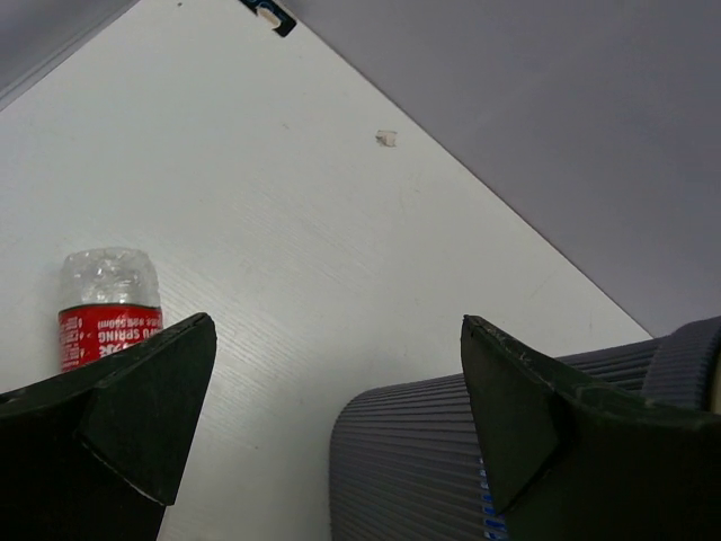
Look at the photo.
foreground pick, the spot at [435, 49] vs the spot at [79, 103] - The spot at [79, 103]
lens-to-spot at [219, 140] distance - 41.0 centimeters
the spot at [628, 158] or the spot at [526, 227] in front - The spot at [628, 158]
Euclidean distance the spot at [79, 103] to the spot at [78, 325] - 20.0 centimeters
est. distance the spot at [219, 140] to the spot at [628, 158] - 41.7 centimeters
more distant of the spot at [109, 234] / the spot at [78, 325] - The spot at [109, 234]
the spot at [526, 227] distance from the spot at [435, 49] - 26.2 centimeters
